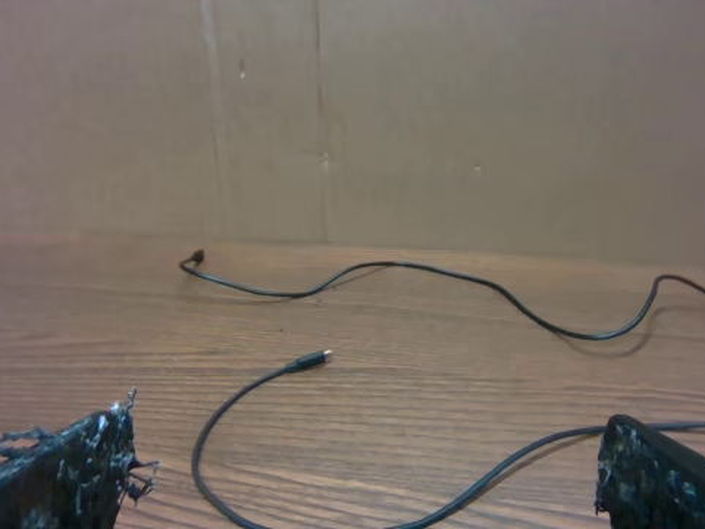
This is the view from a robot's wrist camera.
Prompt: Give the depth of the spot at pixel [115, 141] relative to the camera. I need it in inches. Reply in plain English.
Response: About 26.3 inches from the camera.

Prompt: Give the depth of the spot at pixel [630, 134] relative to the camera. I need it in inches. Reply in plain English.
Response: About 20.6 inches from the camera.

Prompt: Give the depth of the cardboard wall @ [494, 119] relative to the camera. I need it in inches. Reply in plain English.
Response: About 21.6 inches from the camera.

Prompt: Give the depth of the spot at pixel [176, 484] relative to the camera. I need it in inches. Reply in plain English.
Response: About 12.2 inches from the camera.

